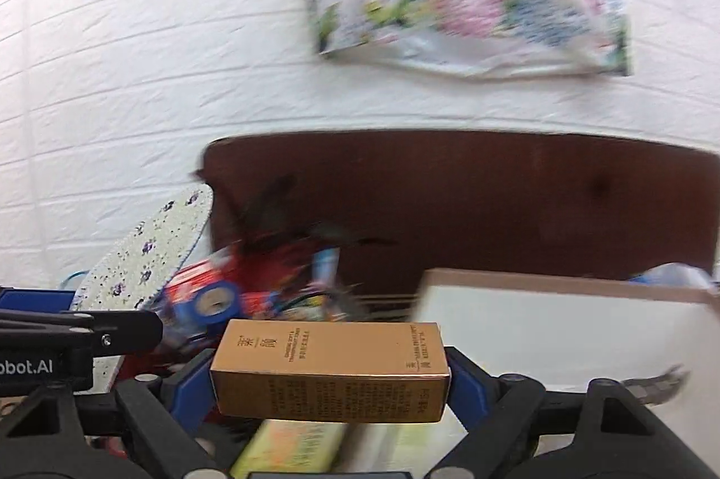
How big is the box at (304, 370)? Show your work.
Physical size ≈ 7.0 cm
Endpoints: (211, 369), (449, 374)
Size in the image = √((449 − 211)² + (374 − 369)²) = 238 px
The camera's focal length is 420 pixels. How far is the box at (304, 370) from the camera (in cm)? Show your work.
Distance from the camera = focal length × physical size ÷ size in the image = 420 × 7.0 ÷ 238 = 12.4 cm
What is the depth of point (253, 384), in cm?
11.9
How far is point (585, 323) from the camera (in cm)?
34.3
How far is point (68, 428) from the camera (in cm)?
6.2
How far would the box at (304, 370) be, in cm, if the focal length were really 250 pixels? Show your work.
Distance from the camera = focal length × physical size ÷ size in the image = 250 × 7.0 ÷ 238 = 7.4 cm
